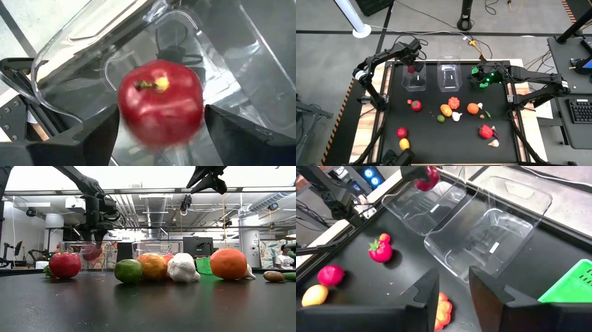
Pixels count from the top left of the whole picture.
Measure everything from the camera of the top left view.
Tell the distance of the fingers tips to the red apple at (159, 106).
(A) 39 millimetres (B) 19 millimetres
B

